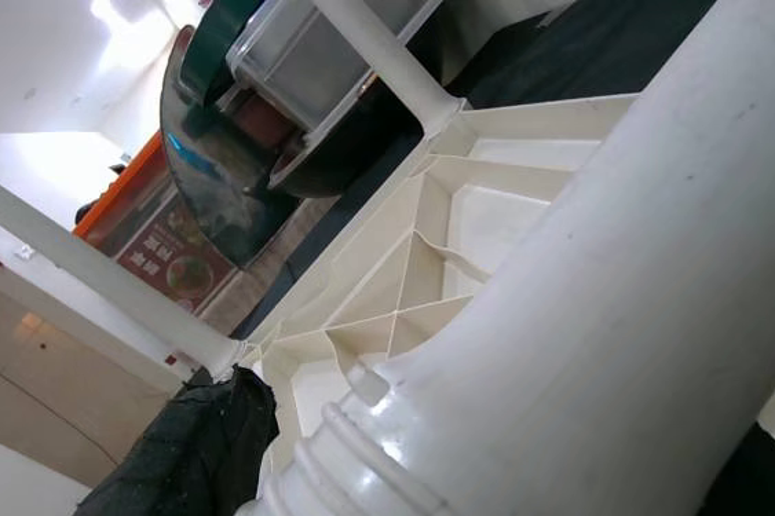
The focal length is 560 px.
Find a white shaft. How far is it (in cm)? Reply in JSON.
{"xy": [164, 317], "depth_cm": 55.3}
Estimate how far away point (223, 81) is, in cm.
81.6
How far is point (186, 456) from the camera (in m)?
0.07
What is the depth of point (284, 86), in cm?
72.9
